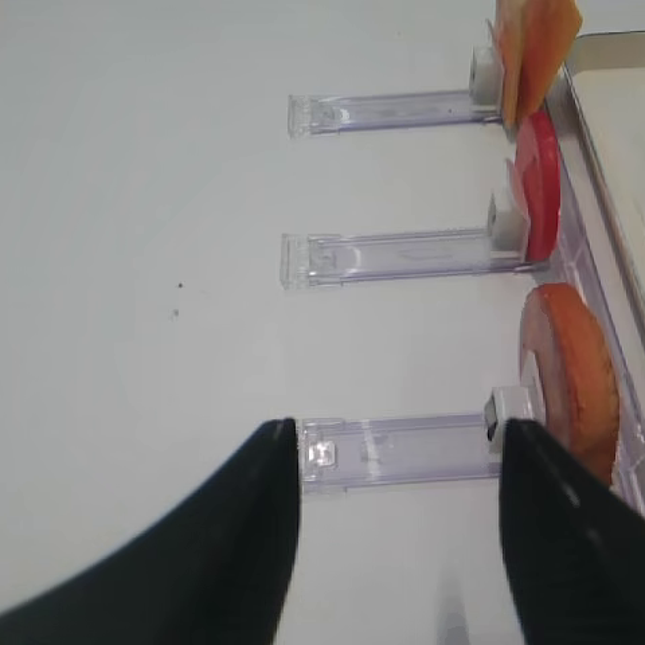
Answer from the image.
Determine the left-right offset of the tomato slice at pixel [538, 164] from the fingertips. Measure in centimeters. 7.6cm to the right.
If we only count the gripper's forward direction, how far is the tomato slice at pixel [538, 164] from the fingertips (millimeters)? Approximately 241mm.
